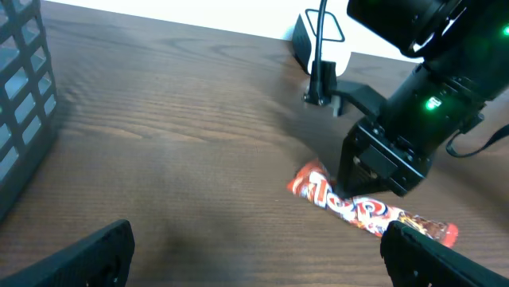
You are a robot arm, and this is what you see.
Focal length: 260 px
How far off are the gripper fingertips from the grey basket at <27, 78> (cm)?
21.4
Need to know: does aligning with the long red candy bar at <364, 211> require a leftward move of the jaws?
no
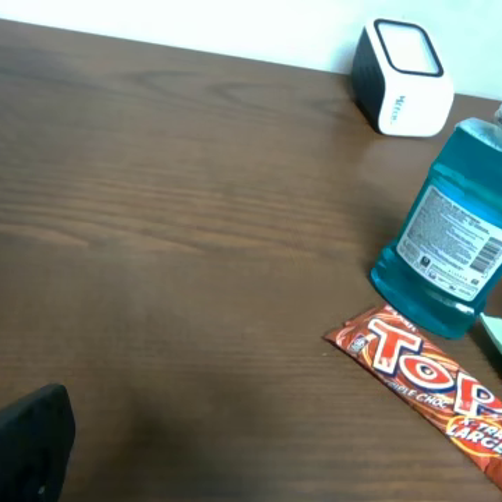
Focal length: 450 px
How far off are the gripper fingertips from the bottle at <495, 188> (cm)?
19.3
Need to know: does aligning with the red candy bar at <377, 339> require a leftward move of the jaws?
no
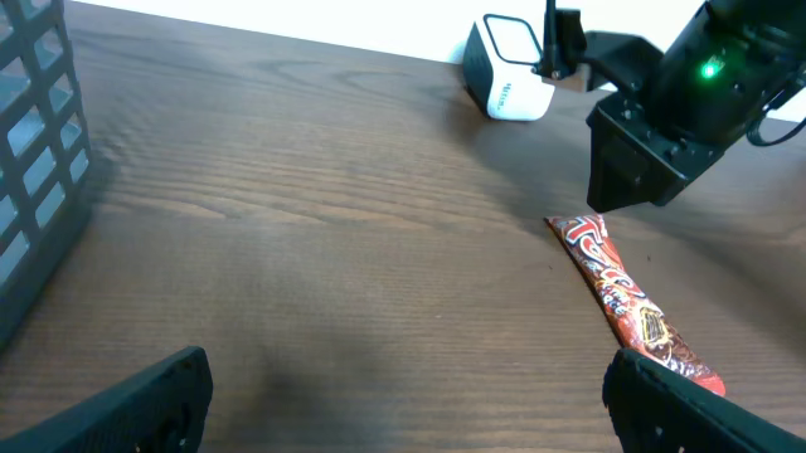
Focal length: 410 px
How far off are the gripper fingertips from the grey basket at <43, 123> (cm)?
21.6
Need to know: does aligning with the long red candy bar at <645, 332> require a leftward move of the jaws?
no
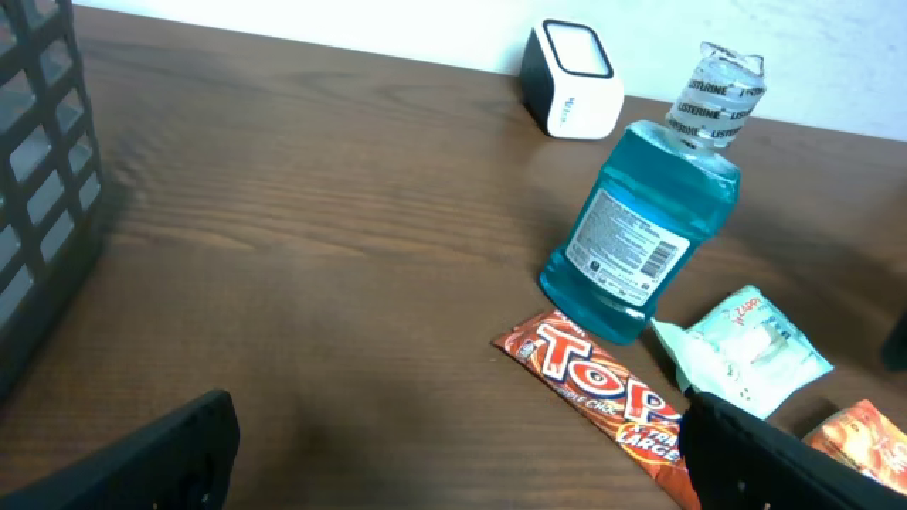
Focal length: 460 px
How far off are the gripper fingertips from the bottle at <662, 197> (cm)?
19.3
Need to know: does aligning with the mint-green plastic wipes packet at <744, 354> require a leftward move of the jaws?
no
